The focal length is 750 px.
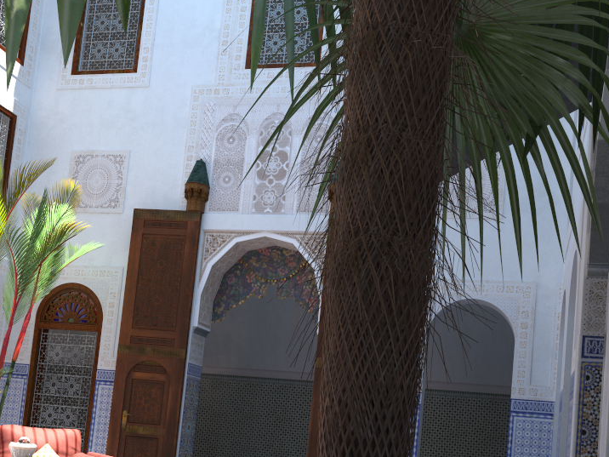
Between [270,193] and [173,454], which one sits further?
[270,193]

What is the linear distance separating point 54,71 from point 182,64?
123 cm

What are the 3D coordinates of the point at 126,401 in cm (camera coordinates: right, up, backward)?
(-144, -137, -591)

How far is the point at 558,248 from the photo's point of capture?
17.8ft

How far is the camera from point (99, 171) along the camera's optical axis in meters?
6.70

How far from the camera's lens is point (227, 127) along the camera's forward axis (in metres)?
6.47

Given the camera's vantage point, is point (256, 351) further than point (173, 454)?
Yes

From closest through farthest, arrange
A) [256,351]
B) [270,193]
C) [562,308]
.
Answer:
1. [562,308]
2. [270,193]
3. [256,351]

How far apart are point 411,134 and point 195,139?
5.62m

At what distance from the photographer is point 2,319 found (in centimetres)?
655

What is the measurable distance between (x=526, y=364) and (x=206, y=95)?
3.45 m

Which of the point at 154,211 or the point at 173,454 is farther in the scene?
the point at 154,211

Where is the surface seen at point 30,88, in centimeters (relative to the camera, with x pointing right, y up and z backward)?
(-242, 119, -710)

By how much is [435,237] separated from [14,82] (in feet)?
21.4

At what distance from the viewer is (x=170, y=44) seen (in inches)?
270

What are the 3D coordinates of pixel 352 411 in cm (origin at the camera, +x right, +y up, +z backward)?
(6, -24, -95)

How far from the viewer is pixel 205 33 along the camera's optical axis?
680 centimetres

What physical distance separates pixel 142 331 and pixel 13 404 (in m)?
1.37

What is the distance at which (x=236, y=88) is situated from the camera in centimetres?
656

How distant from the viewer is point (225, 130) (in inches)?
255

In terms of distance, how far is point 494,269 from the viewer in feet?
18.1

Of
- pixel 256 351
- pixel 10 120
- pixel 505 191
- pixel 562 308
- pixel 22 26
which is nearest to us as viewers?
pixel 22 26

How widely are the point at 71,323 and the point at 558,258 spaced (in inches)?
157
